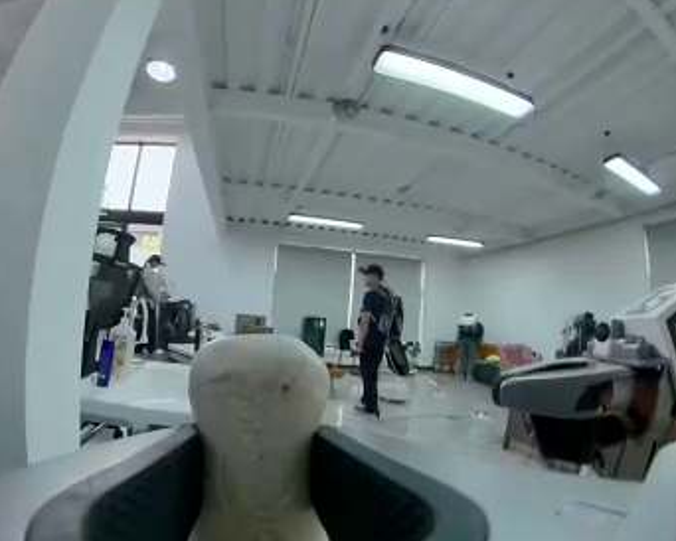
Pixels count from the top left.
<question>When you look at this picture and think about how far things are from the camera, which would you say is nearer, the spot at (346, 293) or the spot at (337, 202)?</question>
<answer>In this photo, of the spot at (346, 293) and the spot at (337, 202), the one closer to the camera is the spot at (337, 202).</answer>
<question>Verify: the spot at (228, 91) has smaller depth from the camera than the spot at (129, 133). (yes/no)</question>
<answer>Yes.</answer>
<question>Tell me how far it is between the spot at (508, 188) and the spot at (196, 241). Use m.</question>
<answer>The spot at (508, 188) and the spot at (196, 241) sit about 4.91 meters from each other.</answer>
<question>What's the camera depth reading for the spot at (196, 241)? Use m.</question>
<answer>As far as I can tell, the spot at (196, 241) is 4.91 meters from the camera.</answer>
